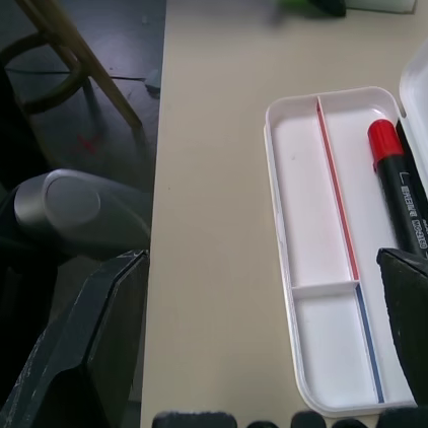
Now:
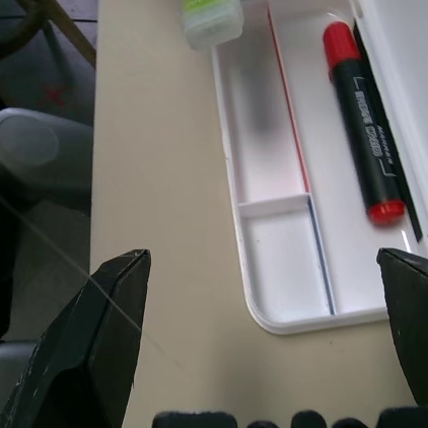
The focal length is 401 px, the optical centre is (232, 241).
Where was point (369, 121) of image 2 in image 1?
[414, 214]
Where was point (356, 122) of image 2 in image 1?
[402, 214]
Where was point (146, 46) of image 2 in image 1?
[203, 129]
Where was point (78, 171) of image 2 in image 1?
[119, 229]
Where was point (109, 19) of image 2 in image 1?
[170, 103]
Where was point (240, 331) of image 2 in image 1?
[290, 411]
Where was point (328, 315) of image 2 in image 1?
[377, 403]
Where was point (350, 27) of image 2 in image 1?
[394, 125]
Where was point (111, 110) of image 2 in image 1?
[169, 186]
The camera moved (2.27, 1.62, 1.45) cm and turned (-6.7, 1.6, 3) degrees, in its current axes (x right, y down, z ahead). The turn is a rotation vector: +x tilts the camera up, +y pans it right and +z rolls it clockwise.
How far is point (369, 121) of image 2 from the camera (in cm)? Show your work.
Match in image 1: (414, 214)
Lens distortion: small
Without the rotation = (414, 214) rotated by (6.7, -1.6, -3) degrees = (401, 158)
Shift in y = 158 - 121 = 37 px
Pixels from centre = 158 - 241 = -83 px
Depth = (focal length * move down - pixels from centre * move ahead) / shift = (401 * 1.62 - (-83) * 1.45) / 37 = (649.62 - (-120.35)) / 37 = 769.97 / 37 = 20.8 cm
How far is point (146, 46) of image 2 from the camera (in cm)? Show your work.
Match in image 1: (203, 129)
Lens distortion: small
Without the rotation = (203, 129) rotated by (6.7, -1.6, -3) degrees = (183, 78)
Shift in x = 183 - 146 = 37 px
Pixels from centre = 183 - 232 = -49 px
Depth = (focal length * move right - pixels from centre * move ahead) / shift = (401 * 2.27 - (-49) * 1.45) / 37 = (910.27 - (-71.05)) / 37 = 981.32 / 37 = 26.5 cm
